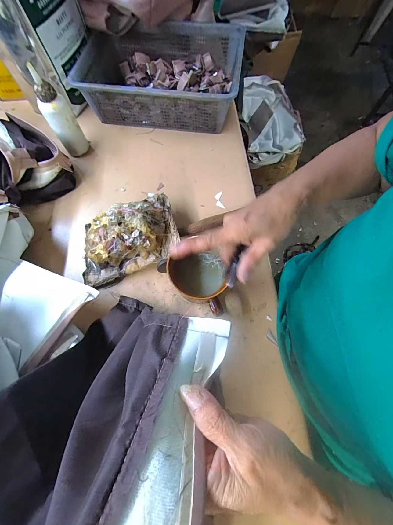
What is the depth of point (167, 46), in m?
0.42
